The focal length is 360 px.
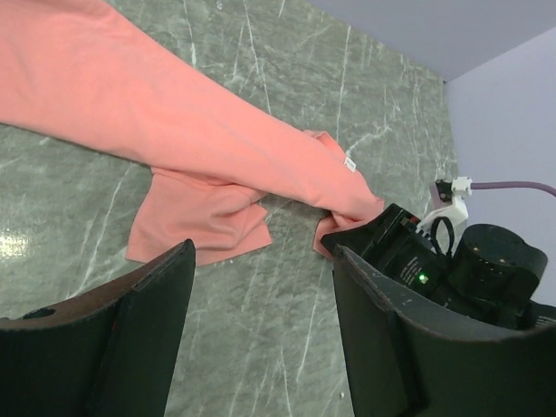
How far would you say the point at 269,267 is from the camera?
0.454 metres

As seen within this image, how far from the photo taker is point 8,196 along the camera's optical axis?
12.22 inches

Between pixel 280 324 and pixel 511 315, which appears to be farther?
pixel 280 324

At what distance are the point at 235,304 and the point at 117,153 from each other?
0.212 m

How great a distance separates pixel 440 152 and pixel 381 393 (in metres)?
0.785

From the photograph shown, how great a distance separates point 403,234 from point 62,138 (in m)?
0.373

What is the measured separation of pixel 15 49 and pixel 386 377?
42.4cm

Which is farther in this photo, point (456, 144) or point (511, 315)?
point (456, 144)

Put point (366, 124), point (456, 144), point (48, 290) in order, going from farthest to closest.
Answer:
point (456, 144) → point (366, 124) → point (48, 290)

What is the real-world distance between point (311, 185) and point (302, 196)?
20mm

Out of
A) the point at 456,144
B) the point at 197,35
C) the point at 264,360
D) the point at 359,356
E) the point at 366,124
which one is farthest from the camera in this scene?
the point at 456,144

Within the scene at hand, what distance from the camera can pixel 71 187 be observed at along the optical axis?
341mm

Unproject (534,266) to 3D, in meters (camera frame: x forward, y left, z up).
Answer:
(0.295, -0.216, -0.048)

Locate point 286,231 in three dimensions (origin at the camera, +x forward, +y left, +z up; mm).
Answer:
(482, -12, -31)

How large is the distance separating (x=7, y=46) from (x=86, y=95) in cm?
7.5

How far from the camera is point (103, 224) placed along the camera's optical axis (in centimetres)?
35.1

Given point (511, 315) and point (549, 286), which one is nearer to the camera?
point (511, 315)

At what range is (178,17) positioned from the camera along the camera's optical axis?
17.83 inches

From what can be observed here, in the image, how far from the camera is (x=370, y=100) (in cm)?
66.2

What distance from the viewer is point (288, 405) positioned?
1.406ft

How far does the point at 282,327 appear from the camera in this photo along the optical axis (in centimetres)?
44.7

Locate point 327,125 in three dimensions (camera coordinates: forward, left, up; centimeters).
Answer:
(57.5, -8.0, 13.4)

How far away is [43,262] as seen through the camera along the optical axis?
12.42 inches
